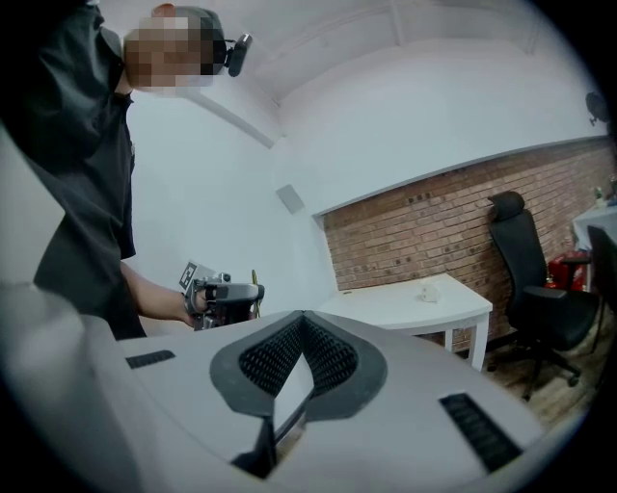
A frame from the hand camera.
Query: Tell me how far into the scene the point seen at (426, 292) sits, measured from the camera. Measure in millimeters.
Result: Approximately 512 mm.
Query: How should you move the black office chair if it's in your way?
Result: Push it gently by its backrest so it rolls.
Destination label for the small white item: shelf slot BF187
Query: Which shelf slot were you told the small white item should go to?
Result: It should go to shelf slot BF187.
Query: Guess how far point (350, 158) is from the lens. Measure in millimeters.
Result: I'd say 1013 mm.
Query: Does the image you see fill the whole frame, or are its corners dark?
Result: The corners are dark, as the wide-angle lens leaves a black border around the view.
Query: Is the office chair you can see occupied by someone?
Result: No, it's empty.
